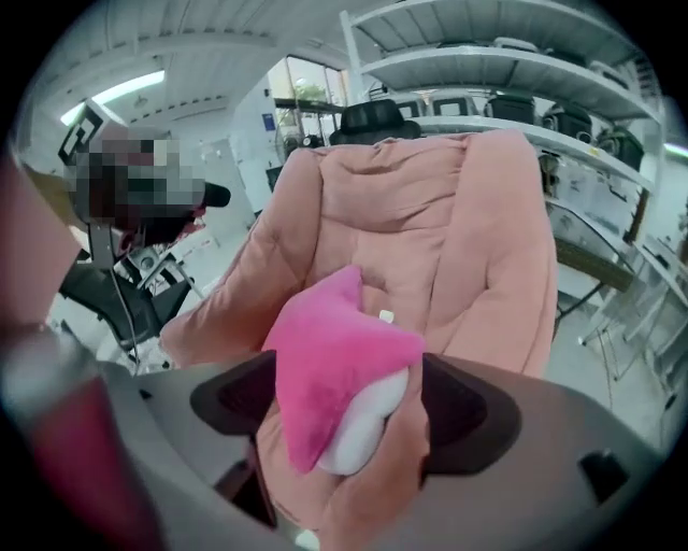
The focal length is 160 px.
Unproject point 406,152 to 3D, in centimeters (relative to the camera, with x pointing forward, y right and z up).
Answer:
(29.5, 12.8, 26.8)

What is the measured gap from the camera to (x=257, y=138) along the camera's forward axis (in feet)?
9.180

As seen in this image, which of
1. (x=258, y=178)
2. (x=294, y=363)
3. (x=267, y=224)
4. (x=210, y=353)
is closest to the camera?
(x=294, y=363)

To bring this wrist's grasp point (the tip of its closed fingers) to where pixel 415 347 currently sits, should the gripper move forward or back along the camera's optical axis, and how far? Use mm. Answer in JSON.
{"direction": "forward", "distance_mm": 77}

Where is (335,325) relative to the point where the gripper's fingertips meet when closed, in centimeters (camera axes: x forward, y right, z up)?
(11.1, -1.0, -1.7)

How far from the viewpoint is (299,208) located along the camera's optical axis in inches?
17.57

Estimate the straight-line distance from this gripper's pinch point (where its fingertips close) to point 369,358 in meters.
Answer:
0.096

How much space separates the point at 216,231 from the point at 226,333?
134.33 inches

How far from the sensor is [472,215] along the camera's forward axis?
22.7 cm

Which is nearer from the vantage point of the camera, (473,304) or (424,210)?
(473,304)

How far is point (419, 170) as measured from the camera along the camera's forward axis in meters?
0.290

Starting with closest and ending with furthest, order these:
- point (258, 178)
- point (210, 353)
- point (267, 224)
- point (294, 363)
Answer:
point (294, 363) < point (210, 353) < point (267, 224) < point (258, 178)

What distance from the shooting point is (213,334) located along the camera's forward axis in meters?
0.314

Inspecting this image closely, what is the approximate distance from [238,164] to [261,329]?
364.2cm

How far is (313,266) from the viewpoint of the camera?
48.8 cm

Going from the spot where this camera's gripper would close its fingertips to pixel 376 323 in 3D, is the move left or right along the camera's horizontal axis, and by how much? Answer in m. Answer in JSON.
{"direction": "right", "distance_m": 0.046}

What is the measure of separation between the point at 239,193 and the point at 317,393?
3766 millimetres

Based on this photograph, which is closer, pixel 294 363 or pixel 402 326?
pixel 294 363

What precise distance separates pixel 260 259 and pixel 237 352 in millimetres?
257

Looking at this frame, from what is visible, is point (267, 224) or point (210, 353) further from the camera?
point (267, 224)

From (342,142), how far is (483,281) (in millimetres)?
1031

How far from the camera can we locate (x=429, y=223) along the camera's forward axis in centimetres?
31.3

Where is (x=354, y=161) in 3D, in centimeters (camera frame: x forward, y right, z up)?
(36.1, 1.4, 28.4)

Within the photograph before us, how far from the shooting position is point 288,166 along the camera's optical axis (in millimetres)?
443

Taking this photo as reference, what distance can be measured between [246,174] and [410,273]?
3.758m

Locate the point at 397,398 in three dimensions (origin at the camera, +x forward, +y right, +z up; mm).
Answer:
(187, 67, -171)

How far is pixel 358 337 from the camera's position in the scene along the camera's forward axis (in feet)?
0.645
